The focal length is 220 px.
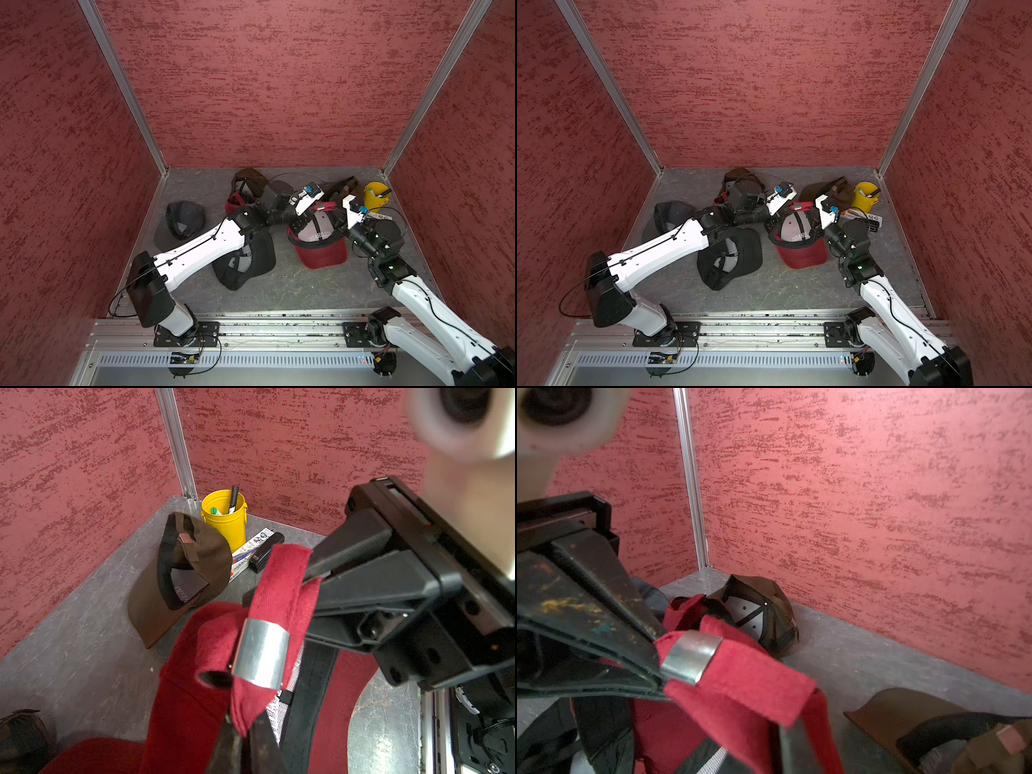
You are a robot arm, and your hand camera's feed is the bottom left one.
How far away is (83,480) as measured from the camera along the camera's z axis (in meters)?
0.43

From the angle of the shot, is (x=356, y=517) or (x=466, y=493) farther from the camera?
(x=356, y=517)

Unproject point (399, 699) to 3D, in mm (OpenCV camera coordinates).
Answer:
(226, 178, 362)

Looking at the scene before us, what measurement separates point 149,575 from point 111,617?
4.44 inches

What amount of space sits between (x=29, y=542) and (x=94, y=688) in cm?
28.0

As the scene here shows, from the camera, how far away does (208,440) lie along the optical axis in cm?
59.5

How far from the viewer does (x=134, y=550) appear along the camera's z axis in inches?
21.74

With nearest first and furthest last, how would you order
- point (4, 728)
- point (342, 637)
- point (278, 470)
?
point (342, 637) → point (4, 728) → point (278, 470)

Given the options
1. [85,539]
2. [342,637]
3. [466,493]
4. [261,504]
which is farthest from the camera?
[261,504]

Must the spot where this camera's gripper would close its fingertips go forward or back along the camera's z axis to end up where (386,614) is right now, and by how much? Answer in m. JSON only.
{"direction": "forward", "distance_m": 0.019}

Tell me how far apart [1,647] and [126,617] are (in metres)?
0.23

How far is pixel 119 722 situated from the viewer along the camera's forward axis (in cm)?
33.4

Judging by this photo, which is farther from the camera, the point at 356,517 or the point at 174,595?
the point at 174,595

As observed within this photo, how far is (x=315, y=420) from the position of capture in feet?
1.52

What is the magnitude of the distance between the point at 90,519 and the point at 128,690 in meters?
0.36

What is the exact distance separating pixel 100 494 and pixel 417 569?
23.43 inches

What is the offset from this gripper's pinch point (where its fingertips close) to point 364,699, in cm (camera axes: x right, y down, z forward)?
(17.7, 12.8, 26.6)

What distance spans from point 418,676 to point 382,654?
0.063 ft

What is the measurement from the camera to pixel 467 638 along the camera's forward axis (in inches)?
3.84

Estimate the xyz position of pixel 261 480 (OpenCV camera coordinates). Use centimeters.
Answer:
(0.9, -26.5, 61.4)

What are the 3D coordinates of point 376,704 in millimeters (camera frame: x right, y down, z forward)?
(187, 183, 357)

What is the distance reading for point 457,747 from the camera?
0.32 meters

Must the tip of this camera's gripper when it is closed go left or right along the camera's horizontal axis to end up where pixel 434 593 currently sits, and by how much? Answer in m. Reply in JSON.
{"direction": "right", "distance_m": 0.075}

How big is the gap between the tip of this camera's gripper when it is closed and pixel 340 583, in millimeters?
66

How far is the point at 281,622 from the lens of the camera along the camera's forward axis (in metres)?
0.09

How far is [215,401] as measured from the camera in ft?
1.69

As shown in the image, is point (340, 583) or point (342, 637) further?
point (342, 637)
